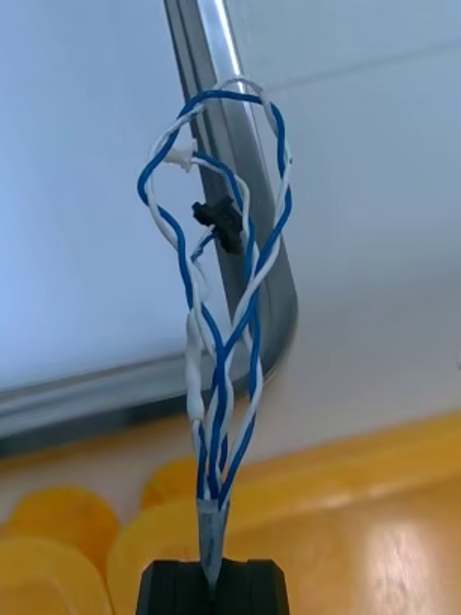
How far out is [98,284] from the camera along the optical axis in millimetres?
258

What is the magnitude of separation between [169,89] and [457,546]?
24.2 cm

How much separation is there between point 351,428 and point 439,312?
0.07 meters

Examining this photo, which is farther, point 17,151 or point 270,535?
point 270,535

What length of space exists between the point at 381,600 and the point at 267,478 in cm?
12.1

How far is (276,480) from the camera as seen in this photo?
0.665ft

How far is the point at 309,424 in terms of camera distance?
0.889 ft

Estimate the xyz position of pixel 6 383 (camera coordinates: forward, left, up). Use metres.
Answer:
(0.260, 0.098, -0.033)

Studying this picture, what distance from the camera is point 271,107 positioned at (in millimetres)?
253

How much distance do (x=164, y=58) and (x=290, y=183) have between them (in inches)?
3.01

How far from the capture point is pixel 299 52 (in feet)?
0.84

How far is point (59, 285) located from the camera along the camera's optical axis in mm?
257

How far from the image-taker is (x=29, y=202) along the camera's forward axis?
9.99 inches

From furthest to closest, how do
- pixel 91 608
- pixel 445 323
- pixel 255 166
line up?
pixel 445 323
pixel 255 166
pixel 91 608

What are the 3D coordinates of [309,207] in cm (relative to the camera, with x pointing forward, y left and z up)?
(26.3, -3.5, 4.4)

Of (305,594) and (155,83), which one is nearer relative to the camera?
(155,83)

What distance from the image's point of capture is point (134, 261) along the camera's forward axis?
259 millimetres

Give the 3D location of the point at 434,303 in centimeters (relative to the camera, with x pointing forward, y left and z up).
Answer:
(27.0, -9.2, 0.2)

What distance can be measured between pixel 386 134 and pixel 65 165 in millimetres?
141

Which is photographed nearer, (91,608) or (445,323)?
(91,608)

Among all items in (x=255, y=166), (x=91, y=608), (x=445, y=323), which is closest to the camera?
(x=91, y=608)

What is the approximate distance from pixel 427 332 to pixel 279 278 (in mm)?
73

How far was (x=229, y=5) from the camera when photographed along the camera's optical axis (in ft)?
0.83
